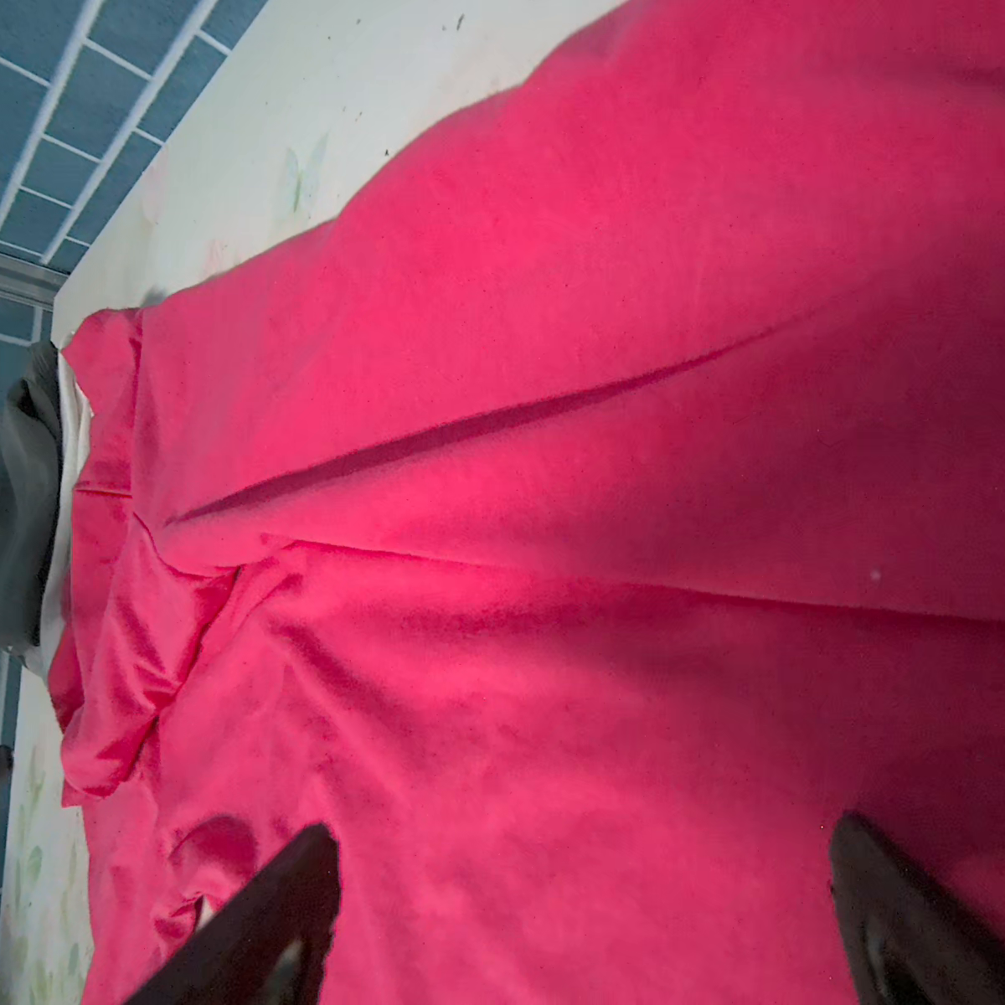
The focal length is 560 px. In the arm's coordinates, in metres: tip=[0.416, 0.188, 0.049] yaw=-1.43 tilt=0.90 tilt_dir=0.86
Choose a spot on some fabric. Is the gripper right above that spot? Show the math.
Fabric: at (714, 523)
Where the gripper would land: (656, 801)
Offset right in the picture ≈ 0.018 m
Offset up in the picture ≈ 0.052 m
Picture right, in the arm's axes = (cos(yaw), sin(yaw)) = (cos(-1.43), sin(-1.43)) = (0.140, -0.990)
Picture up, in the arm's axes = (-sin(yaw), cos(yaw)) = (0.990, 0.140)
Move = offset right × picture right + offset up × picture up = 0.018 × (0.140, -0.990) + 0.052 × (0.990, 0.140) = (0.054, -0.011) m
Goal = tip + move = (0.416, 0.188) + (0.054, -0.011) = (0.470, 0.177) m
Length of the move = √(0.054² + (-0.011)²) = 0.055 m
Lined up (within 0.02 m)? 0.055 ≥ 0.02, so no
